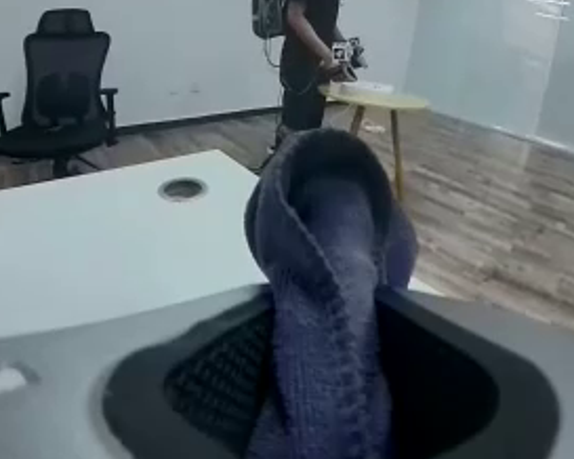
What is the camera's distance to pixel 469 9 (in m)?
2.952

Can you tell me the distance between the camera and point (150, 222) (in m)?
0.356

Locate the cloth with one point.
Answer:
(326, 318)

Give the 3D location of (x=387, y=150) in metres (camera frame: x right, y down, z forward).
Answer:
(0.844, -0.640, 2.521)

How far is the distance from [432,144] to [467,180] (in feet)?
2.490

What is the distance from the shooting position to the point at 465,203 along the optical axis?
183.8 centimetres

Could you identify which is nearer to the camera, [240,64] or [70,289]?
[70,289]

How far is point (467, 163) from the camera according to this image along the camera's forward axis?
2394 mm

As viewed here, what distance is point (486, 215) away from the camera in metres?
1.719

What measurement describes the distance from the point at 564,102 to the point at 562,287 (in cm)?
292.5

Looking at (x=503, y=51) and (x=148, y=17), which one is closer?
(x=148, y=17)

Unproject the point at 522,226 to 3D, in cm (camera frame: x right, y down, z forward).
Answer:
(138.0, 5.1, 162.0)

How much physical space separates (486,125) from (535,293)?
3.130 m

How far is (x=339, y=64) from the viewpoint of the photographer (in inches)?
50.42

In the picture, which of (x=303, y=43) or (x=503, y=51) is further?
(x=503, y=51)

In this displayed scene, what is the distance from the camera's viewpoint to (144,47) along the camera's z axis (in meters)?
2.093

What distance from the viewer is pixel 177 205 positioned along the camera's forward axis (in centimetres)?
38.6

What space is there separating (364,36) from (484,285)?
3.201 meters
